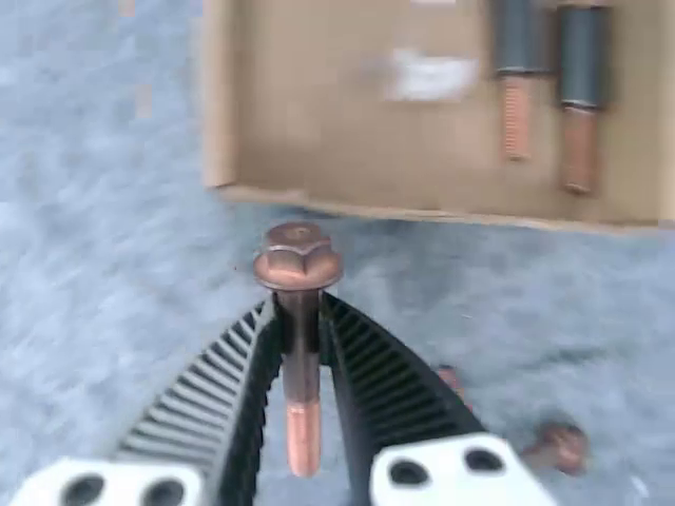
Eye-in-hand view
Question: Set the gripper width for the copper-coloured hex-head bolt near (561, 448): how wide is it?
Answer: The copper-coloured hex-head bolt near (561, 448): about 20 millimetres.

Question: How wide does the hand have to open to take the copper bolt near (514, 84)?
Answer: Around 10 millimetres across.

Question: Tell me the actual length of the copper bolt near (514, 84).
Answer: Estimated 32 millimetres.

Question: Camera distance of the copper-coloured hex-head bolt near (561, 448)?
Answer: I'd estimate 188 millimetres.

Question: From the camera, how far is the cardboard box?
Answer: 193 millimetres from the camera.

